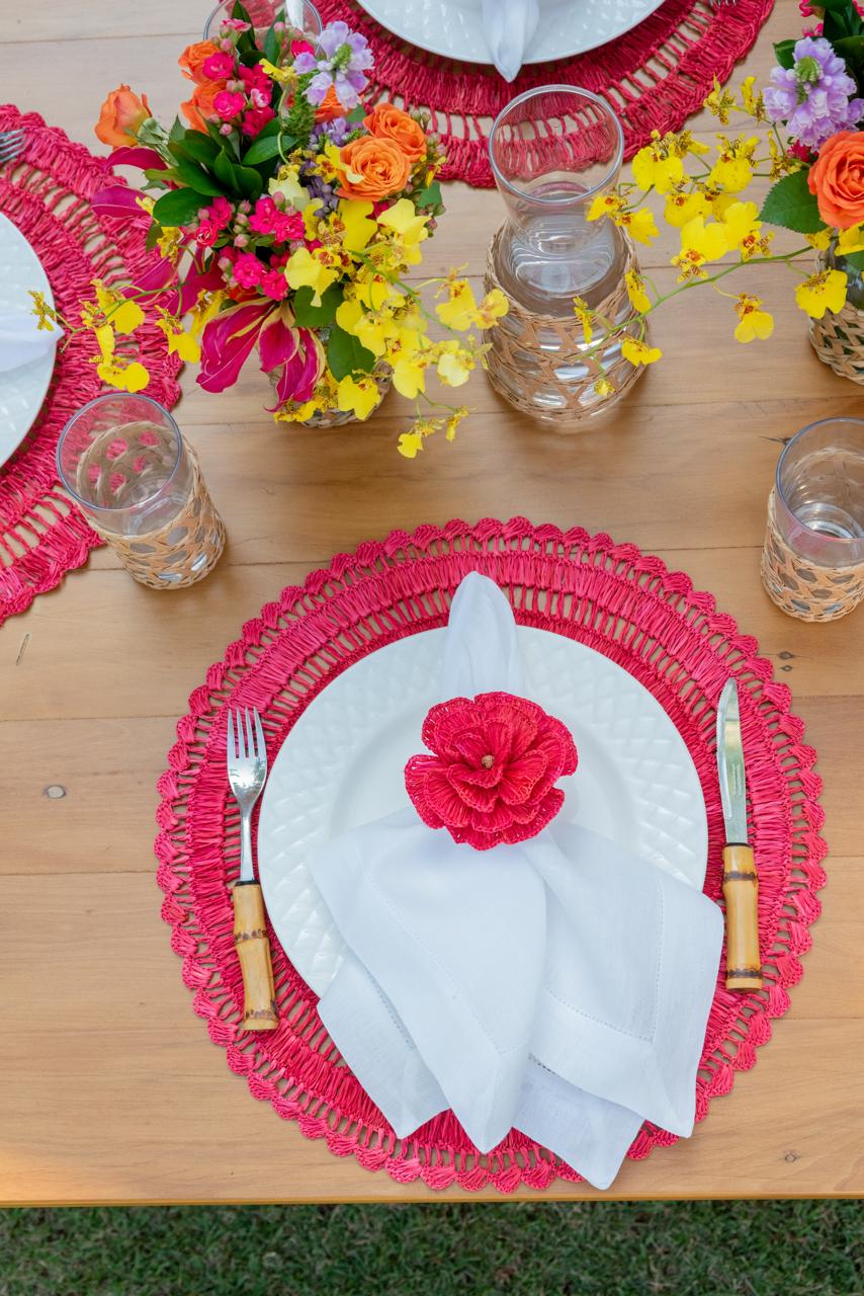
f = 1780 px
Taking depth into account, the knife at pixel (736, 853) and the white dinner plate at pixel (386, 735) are 0.22 metres apart.
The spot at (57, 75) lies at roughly 1.28 metres from the camera.
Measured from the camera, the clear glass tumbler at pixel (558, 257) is 1.08 metres away.
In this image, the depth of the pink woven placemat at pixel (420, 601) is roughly 1.13 metres.
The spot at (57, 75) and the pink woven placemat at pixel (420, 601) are 0.49 metres apart.
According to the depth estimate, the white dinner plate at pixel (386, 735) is 1.09 metres from the camera.
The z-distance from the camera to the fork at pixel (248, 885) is 1.06 metres.
